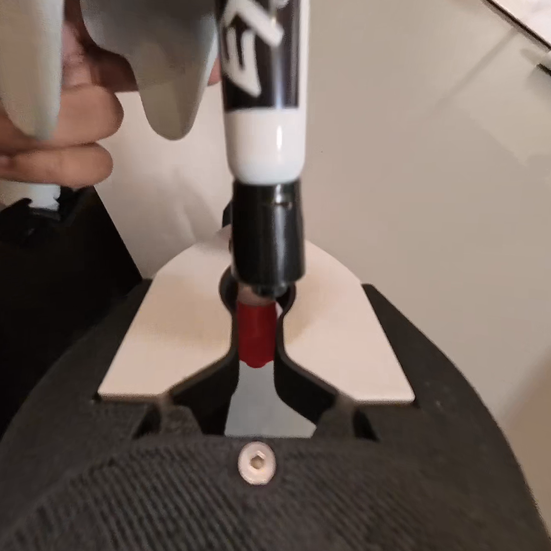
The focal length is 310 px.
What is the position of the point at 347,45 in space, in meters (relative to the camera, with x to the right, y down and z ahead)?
(0.070, -0.229, 0.294)

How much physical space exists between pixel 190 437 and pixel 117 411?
0.058ft

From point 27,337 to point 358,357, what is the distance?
0.286 meters

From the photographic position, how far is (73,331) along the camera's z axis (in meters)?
0.267

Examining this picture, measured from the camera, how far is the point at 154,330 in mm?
79

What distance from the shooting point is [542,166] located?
0.274 meters

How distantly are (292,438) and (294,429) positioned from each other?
144mm

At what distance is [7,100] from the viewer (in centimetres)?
6.4

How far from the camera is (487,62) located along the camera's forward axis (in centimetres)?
30.9

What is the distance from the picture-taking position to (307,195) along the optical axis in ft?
0.775

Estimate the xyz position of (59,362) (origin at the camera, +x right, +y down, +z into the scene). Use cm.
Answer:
(-4.9, 1.9, 7.0)

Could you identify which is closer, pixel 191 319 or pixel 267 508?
pixel 267 508

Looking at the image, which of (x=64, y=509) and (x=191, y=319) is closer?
(x=64, y=509)

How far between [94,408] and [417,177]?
10.48 inches

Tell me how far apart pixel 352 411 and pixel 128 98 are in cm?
28.4

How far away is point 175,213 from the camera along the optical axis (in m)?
0.218

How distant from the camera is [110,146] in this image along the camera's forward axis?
0.227 m

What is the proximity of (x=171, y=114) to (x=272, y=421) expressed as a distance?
0.547 feet

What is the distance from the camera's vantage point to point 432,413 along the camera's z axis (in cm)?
6.7

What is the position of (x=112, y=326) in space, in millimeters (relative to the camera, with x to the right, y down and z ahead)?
(-42, 13, 79)
